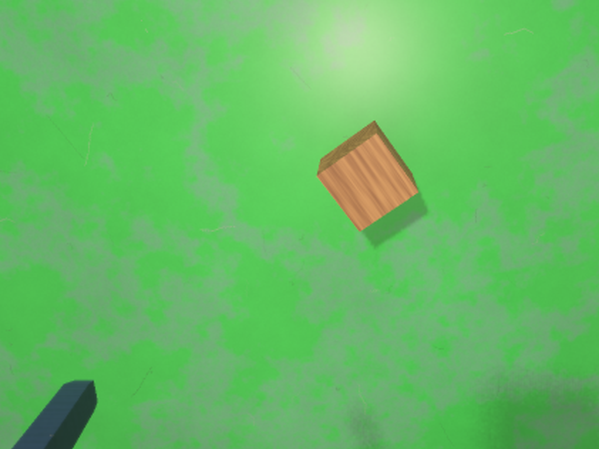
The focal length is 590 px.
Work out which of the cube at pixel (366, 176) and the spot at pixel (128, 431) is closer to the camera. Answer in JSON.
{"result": "cube at pixel (366, 176)"}
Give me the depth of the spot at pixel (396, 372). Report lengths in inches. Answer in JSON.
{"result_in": 11.3}
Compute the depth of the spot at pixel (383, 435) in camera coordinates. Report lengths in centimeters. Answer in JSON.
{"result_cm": 30.1}
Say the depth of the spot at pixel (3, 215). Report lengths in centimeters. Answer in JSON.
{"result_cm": 27.7}
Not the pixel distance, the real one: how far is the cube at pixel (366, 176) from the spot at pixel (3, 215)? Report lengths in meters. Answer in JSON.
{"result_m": 0.165}
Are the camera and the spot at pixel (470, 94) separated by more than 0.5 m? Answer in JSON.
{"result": false}
